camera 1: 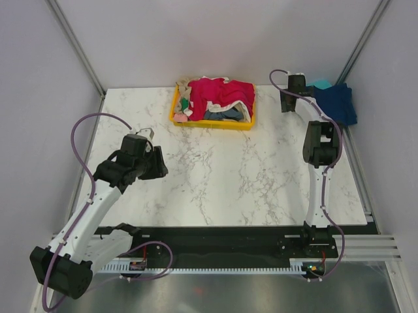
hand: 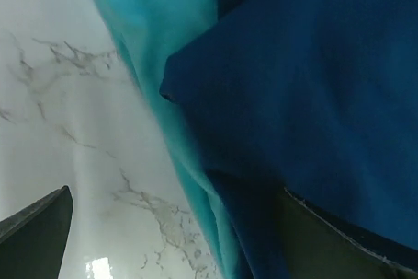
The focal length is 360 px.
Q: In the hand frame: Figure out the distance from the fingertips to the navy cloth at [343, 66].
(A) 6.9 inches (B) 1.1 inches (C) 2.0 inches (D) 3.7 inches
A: (D) 3.7 inches
